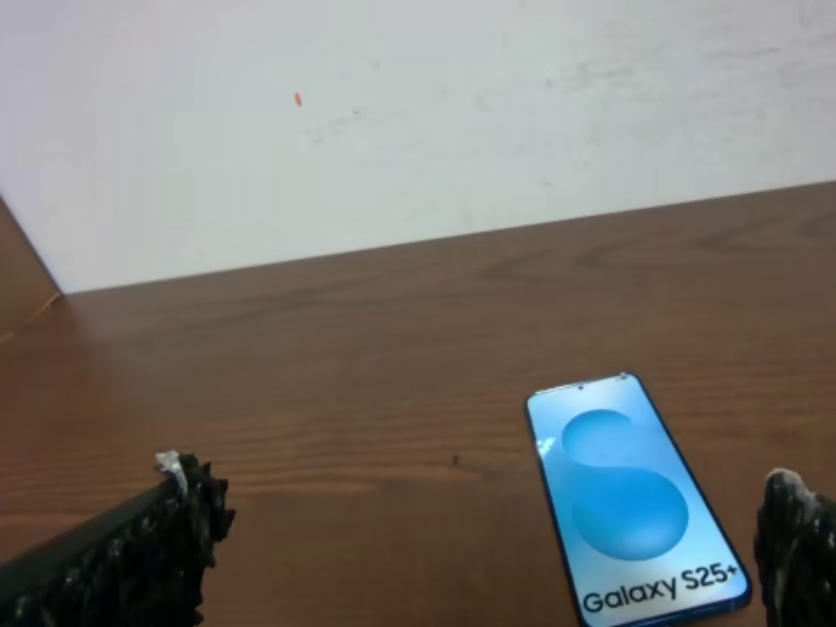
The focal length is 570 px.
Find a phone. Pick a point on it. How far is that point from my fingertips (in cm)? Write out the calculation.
Where the fingertips would meet: pixel (489, 514), depth: about 9.5 cm
Phone: pixel (655, 572), depth: about 25.0 cm
Ahead = object depth - fingertip depth = 25.0 - 9.5 = 15.5 cm
Right of the fingertips: about 7.2 cm
Down from the fingertips: about 8.1 cm
Distance = sqrt(ahead^2 + right^2 + down^2) = sqrt(15.5^2 + 7.2^2 + 8.1^2) = 18.9 cm
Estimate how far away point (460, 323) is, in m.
0.472
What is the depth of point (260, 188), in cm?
60.2
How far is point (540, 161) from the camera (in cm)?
58.3
